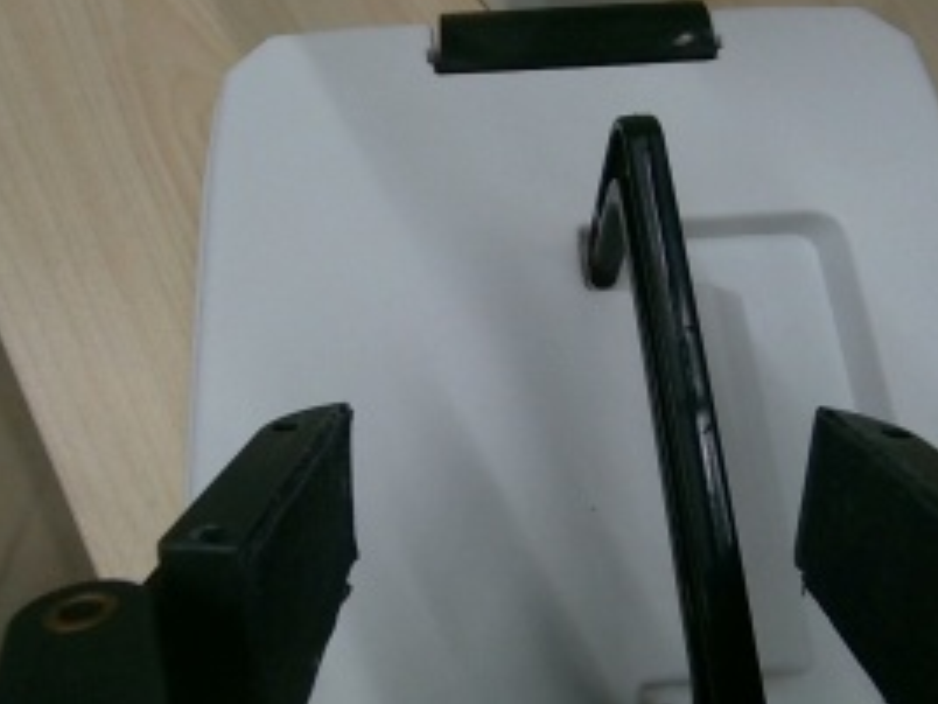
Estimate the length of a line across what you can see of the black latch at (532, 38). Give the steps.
Real span ≈ 6.8 cm
Opposite edges: (434, 44), (710, 30)
Span in pixels = √((710 - 434)² + (44 - 30)²) = 276 px
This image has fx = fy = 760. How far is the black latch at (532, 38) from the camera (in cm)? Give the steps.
Depth = focal length × real span / span in pixels = 760 × 6.8 / 276 = 18.7 cm
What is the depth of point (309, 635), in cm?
8.5
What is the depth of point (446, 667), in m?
0.140
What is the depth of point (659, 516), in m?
0.150
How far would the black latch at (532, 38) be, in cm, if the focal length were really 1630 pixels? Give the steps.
Depth = focal length × real span / span in pixels = 1630 × 6.8 / 276 = 40.2 cm
